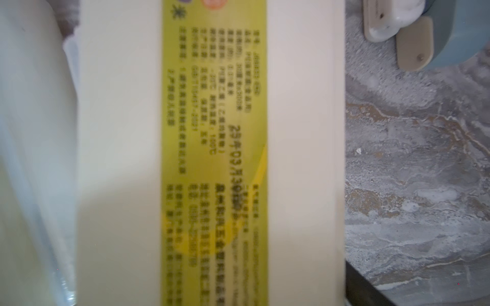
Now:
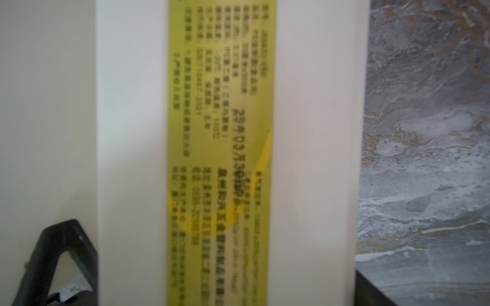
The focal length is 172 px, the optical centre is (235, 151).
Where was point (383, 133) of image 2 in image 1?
[407, 196]
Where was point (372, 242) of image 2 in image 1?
[394, 274]
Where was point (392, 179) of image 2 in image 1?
[410, 228]
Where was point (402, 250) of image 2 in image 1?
[414, 280]
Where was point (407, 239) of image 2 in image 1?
[417, 271]
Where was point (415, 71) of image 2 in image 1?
[427, 159]
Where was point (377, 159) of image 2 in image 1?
[402, 213]
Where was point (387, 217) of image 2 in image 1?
[406, 255]
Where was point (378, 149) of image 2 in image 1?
[403, 206]
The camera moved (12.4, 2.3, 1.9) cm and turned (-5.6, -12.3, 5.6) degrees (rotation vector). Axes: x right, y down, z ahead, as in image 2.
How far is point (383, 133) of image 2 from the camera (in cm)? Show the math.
Same point in image 1: (407, 196)
Lens distortion: small
Corrected for the turn = (407, 196) rotated by (5.6, 12.3, -5.6) degrees = (502, 166)
Parallax in x = 502 - 383 = 119 px
Pixels from centre = 502 - 235 = 267 px
Depth = (focal length * move right - pixels from centre * move ahead) / parallax = (172 * 12.4 - 267 * 1.9) / 119 = (2132.8 - 507.3) / 119 = 1625.5 / 119 = 13.7 cm
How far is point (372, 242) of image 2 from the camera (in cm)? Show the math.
Same point in image 1: (394, 274)
Lens distortion: small, but non-square pixels can throw off triangulation
Depth ≈ 15.3 cm
